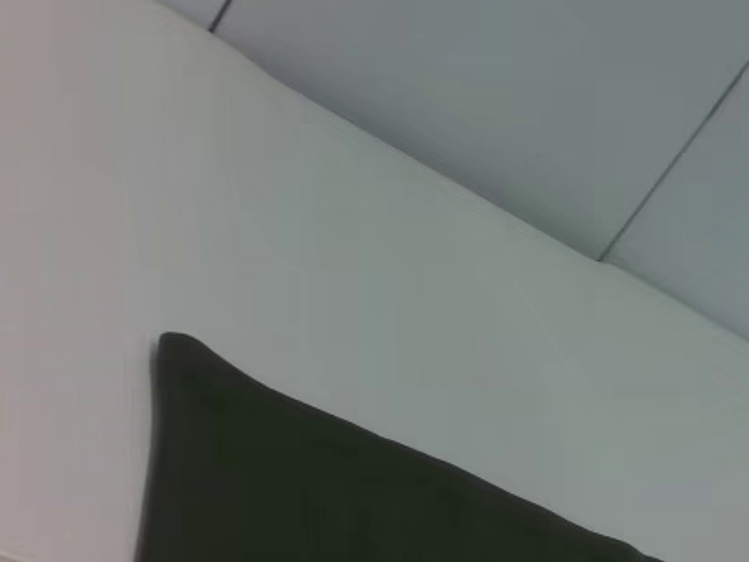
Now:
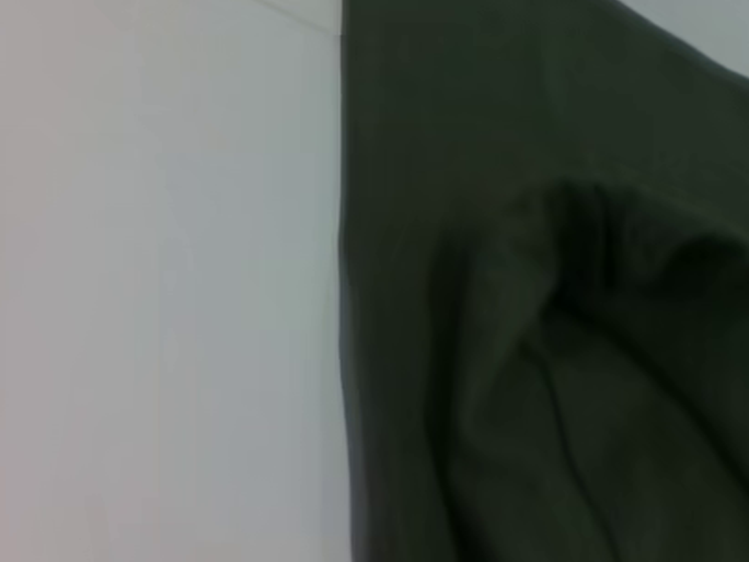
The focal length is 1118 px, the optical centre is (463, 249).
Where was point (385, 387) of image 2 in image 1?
out of view
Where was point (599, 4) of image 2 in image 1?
[445, 480]
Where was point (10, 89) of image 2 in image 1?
out of view
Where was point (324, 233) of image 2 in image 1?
out of view
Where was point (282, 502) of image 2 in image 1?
out of view
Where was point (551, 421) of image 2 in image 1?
out of view
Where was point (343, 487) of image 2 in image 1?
out of view
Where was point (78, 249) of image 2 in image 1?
out of view
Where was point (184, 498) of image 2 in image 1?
out of view
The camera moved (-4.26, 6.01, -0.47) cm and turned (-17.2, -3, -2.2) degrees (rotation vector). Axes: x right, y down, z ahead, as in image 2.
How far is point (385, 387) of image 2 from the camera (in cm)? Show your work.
Same point in image 1: out of view, so can't triangulate
Estimated depth ~ 24.7 cm
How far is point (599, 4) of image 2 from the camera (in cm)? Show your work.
Same point in image 1: (445, 480)
Lens distortion: small
With the camera's turn undone = (445, 480) rotated by (17.2, 3, 2.2) degrees = (502, 141)
Parallax in y = 141 - 4 = 137 px
Pixels from centre = 141 - 249 = -108 px
Depth = (focal length * move down - pixels from centre * move ahead) / parallax = (1118 * 6.01 - (-108) * (-0.47)) / 137 = (6719.18 - 50.76) / 137 = 6668.42 / 137 = 48.7 cm
